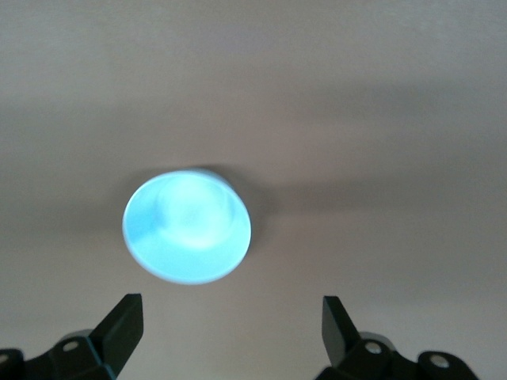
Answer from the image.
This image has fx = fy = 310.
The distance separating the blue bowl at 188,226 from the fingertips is 7.3 inches.
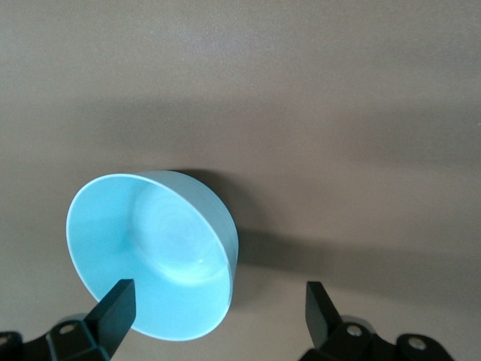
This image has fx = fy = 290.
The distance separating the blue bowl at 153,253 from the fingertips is 3.6 inches.
